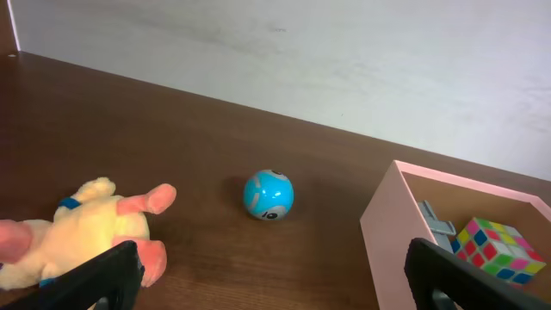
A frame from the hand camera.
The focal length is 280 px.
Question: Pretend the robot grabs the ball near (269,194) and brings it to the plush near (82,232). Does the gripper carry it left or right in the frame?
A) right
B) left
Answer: B

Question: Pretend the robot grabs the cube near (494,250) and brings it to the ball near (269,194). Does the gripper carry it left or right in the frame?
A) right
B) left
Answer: B

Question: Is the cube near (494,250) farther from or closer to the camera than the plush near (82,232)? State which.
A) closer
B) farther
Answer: B

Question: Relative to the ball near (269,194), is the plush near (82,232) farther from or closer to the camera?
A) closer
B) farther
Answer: A

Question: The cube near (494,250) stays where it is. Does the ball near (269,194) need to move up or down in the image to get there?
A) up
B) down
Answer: B

